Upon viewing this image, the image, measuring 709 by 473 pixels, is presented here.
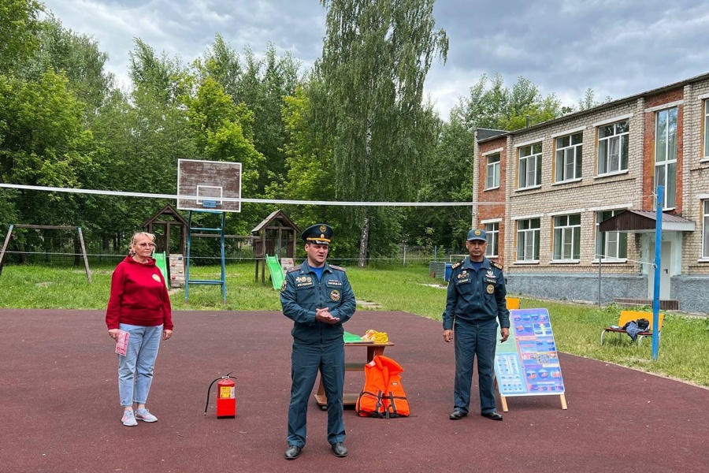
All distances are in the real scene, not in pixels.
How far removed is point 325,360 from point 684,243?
1861 cm

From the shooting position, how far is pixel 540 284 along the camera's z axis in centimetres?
2712

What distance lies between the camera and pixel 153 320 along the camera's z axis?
609 centimetres

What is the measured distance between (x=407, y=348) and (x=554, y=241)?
56.6 ft

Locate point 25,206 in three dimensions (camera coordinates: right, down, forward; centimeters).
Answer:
(-1776, -160, 3484)

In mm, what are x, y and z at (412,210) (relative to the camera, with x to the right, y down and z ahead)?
(4723, -2153, 52625)

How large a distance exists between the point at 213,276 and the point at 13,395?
2304 centimetres

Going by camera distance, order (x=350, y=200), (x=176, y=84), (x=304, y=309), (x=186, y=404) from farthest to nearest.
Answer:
(x=176, y=84)
(x=350, y=200)
(x=186, y=404)
(x=304, y=309)

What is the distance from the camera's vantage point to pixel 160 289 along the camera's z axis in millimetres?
6230

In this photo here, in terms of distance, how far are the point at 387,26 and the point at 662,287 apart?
19.7m

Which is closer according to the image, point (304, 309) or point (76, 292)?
point (304, 309)

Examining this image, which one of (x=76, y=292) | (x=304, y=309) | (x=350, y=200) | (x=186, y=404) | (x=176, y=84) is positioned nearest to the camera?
(x=304, y=309)

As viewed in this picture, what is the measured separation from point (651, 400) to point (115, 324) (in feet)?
19.8

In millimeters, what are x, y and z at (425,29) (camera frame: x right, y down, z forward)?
(3840, -11138, 34750)

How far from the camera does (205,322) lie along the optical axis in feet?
48.2

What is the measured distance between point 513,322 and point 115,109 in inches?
1565

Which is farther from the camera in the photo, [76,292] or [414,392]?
[76,292]

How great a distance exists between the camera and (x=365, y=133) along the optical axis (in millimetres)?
35875

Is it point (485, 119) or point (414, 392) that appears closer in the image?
point (414, 392)

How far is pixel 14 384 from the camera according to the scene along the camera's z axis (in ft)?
25.3

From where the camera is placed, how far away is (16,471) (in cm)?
468

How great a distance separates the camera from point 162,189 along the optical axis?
40.7m

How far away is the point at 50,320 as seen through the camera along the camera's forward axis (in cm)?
1395
